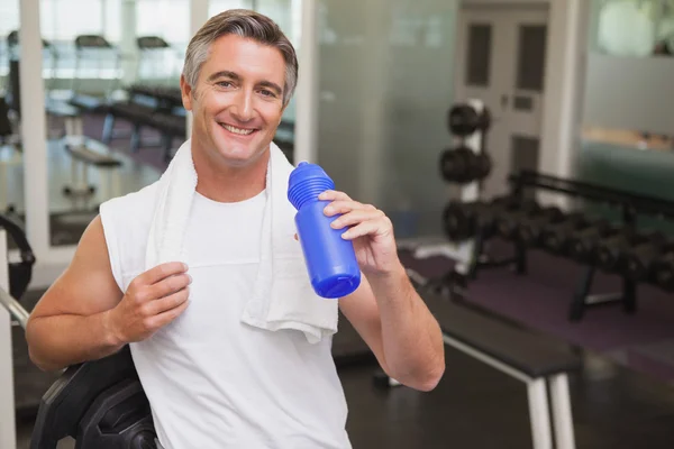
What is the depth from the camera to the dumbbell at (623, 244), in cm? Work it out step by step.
Opposite edges: (593, 255), (654, 237)
Real span parallel to the image plane ≈ 27.1 cm
Apparent span = √((654 − 593)² + (255 − 237)²) = 64 px
Focal length ≈ 860 px
Distance = focal length × real span / apparent span = 860 × 27.1 / 64 = 364.2 cm
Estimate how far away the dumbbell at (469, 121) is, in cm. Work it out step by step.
Opposite edges: (447, 119), (491, 119)
Real span parallel to the image plane ≈ 21.7 cm
Apparent span = 491 − 447 = 44 px
Distance = focal length × real span / apparent span = 860 × 21.7 / 44 = 424.1 cm
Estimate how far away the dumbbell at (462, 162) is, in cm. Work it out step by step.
Opposite edges: (438, 164), (492, 164)
Real span parallel to the image plane ≈ 26.7 cm
Apparent span = 492 − 438 = 54 px
Distance = focal length × real span / apparent span = 860 × 26.7 / 54 = 425.2 cm
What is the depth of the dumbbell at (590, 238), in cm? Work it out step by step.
Opposite edges: (606, 220), (572, 258)
Real span parallel to the image plane ≈ 22.1 cm
Apparent span = √((606 − 572)² + (258 − 220)²) = 51 px
Distance = focal length × real span / apparent span = 860 × 22.1 / 51 = 372.7 cm
